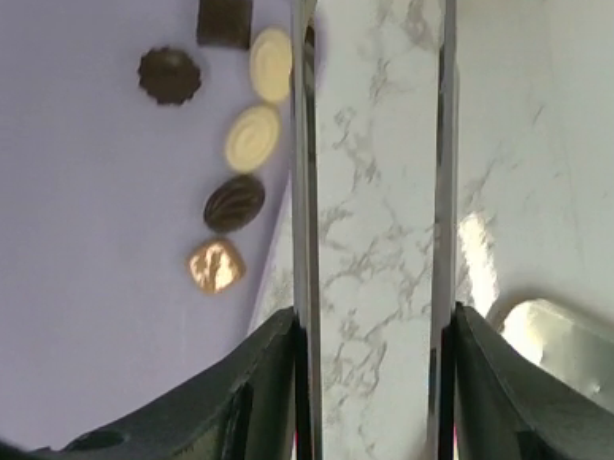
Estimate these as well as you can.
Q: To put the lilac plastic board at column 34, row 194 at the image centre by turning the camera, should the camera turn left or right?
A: left
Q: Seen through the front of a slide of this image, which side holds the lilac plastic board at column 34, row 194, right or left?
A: left
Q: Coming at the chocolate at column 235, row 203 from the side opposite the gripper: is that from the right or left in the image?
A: left
